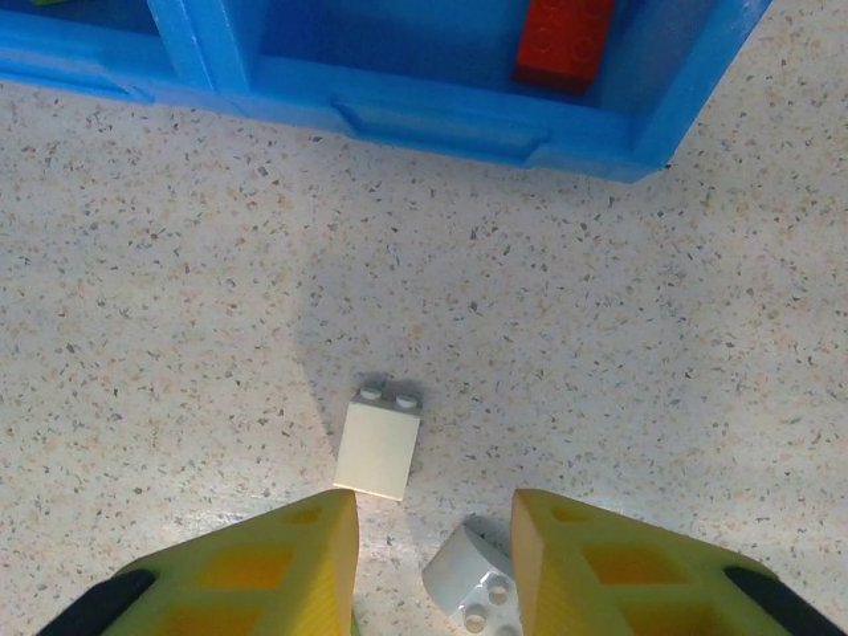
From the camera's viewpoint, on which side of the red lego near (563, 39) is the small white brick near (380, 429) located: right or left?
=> Left.
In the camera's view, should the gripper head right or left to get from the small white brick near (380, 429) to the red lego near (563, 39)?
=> Right.
